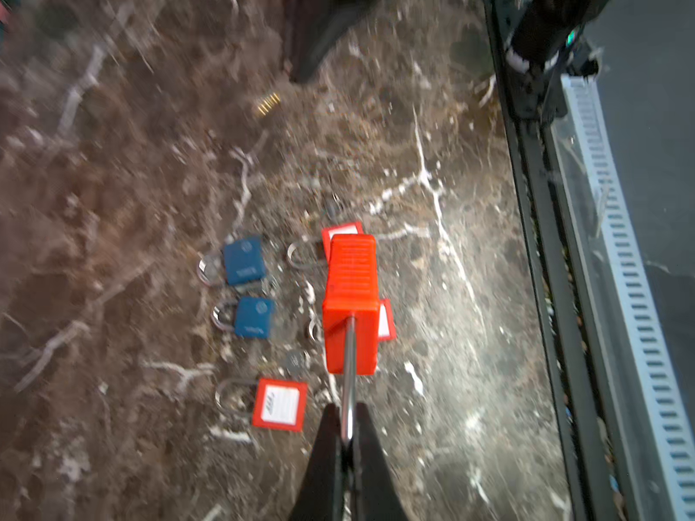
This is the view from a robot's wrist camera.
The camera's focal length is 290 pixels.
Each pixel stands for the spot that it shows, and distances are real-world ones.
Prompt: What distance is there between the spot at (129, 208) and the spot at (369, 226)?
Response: 11.2 in

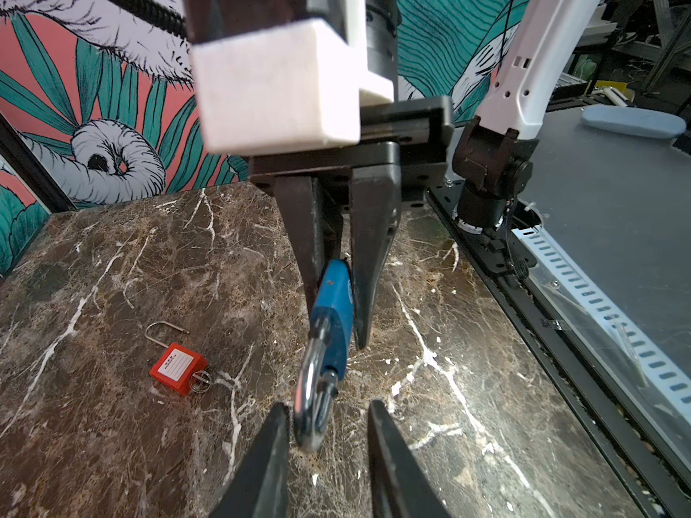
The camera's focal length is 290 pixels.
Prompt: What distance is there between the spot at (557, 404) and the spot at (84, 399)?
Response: 19.9 in

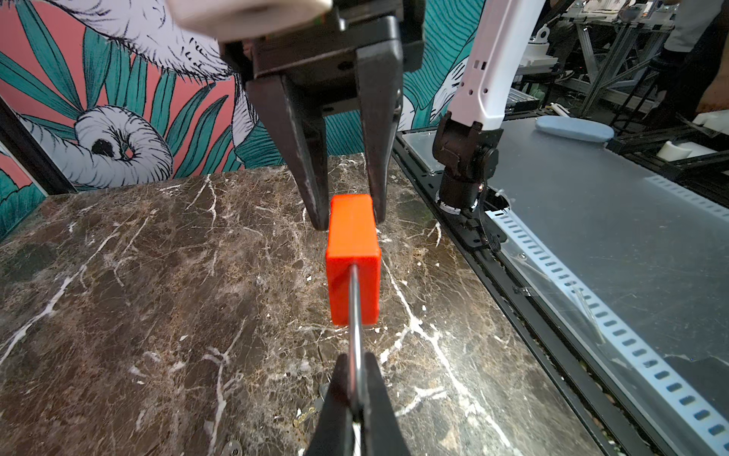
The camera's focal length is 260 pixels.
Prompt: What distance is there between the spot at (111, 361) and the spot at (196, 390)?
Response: 4.3 in

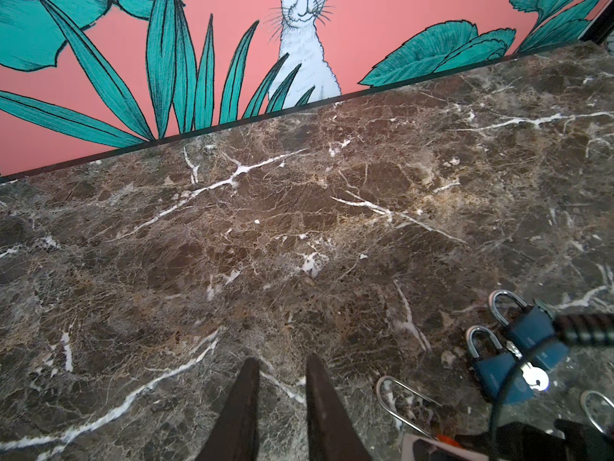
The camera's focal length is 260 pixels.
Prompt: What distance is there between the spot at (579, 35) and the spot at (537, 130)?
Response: 15.5 in

